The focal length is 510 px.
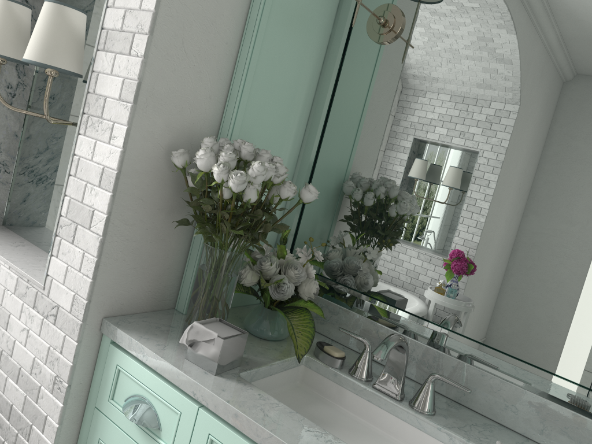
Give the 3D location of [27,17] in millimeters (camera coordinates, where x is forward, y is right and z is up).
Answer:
(1850, -970, 660)

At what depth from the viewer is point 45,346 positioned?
1.63 metres

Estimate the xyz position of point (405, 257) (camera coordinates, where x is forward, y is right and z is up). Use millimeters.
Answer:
(1809, 387, -202)

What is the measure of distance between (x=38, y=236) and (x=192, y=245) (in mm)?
706

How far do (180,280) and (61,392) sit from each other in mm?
501

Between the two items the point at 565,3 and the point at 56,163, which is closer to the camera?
the point at 565,3

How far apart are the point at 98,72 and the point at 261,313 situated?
95cm

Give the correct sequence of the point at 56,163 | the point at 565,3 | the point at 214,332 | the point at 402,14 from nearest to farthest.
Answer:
the point at 214,332
the point at 565,3
the point at 402,14
the point at 56,163

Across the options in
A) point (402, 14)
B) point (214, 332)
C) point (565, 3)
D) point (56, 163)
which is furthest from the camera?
point (56, 163)

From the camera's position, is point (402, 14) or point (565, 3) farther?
point (402, 14)

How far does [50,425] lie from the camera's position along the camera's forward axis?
62.5 inches

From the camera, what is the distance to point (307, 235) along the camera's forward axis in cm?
205

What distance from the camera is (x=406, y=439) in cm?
152

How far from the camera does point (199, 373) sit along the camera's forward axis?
1.40 m

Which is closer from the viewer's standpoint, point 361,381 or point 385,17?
point 361,381

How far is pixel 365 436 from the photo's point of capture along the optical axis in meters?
1.52

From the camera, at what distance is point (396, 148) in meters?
1.86

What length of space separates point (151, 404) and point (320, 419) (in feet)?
1.65

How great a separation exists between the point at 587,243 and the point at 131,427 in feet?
4.70

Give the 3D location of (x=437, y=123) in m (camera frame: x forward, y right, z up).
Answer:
(1.78, 0.49, 0.27)

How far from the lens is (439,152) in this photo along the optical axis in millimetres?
1769

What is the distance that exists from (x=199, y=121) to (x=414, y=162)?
2.49 feet

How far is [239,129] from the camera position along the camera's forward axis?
1.76m
